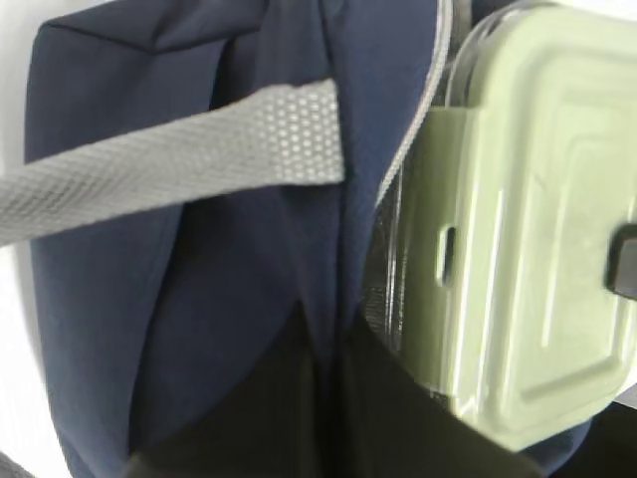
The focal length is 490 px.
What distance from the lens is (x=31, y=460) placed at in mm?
258

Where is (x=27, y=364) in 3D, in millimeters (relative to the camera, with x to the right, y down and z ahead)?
(-149, 73, 253)

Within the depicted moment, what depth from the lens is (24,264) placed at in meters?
0.249

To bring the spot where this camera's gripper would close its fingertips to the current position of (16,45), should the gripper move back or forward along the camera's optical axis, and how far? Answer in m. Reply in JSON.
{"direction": "forward", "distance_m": 0.123}

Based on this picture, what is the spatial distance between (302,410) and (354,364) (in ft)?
0.058

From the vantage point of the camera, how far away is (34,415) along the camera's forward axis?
0.844 feet

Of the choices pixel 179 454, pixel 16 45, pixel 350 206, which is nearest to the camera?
pixel 179 454

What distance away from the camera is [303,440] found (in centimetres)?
6.2

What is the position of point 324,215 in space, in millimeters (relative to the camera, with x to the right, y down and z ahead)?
(1, -2, 106)

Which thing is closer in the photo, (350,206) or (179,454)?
(179,454)

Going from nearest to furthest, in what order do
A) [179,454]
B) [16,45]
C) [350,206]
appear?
1. [179,454]
2. [350,206]
3. [16,45]

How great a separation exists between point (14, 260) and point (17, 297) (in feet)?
0.062

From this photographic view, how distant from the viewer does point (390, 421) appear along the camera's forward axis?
6.9 cm

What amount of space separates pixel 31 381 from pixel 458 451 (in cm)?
26.1

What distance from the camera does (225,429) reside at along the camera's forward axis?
0.212 ft

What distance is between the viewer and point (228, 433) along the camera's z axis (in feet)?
0.208

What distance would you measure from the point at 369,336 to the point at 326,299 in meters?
0.012

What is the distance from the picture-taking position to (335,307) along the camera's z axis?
103 mm

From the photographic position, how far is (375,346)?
0.094 m

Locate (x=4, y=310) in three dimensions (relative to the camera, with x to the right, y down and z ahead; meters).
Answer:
(-0.157, 0.044, 0.247)

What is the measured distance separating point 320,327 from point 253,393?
2.7 cm

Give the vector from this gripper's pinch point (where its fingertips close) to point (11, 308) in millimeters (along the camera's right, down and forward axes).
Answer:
(-157, 11, 128)

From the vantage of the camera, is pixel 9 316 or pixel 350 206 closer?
pixel 350 206

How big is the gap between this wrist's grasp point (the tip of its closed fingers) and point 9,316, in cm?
20.4

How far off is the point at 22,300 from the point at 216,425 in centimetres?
23.0

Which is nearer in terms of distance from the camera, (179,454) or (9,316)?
(179,454)
